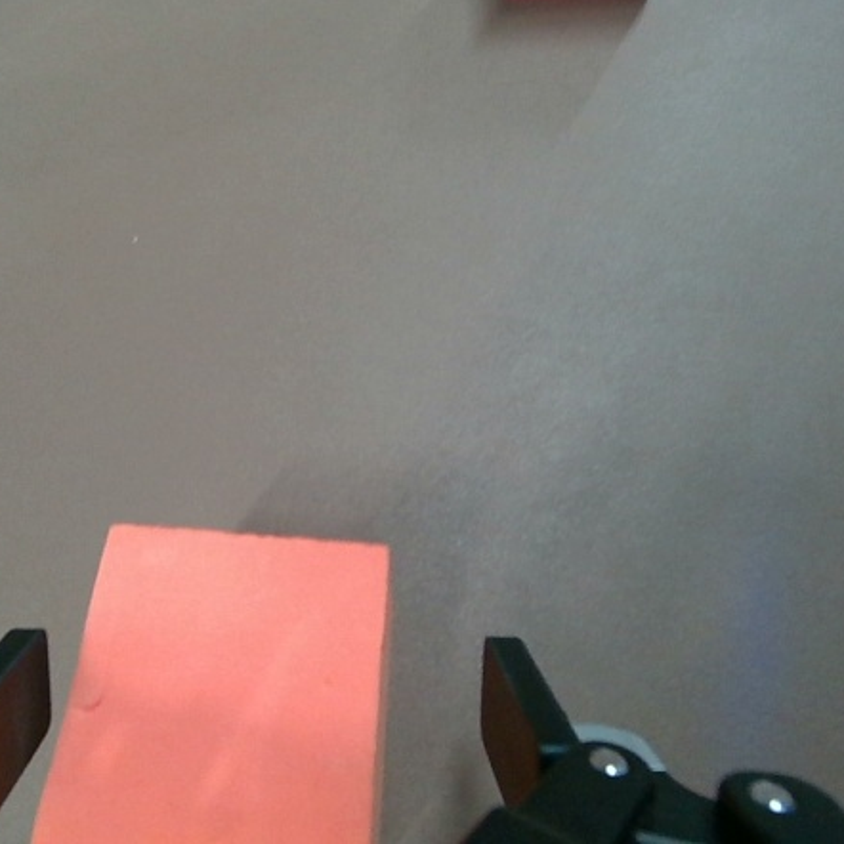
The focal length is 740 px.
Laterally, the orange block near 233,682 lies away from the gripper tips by 0.4 cm to the left.
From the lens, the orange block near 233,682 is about 13.8 cm away.
